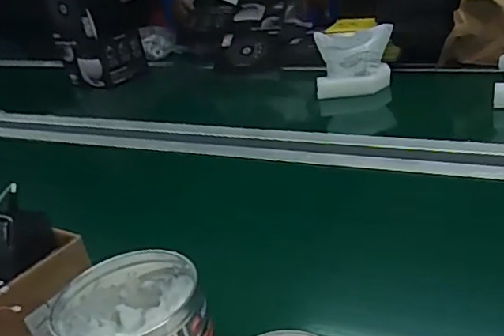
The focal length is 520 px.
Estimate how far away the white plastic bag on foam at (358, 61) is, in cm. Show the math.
Endpoints: (313, 33), (391, 33)
True size ~ 17.7 cm
Size in the image = 391 - 313 = 78 px
Depth = focal length * true size / size in the image = 520 * 17.7 / 78 = 118.0 cm
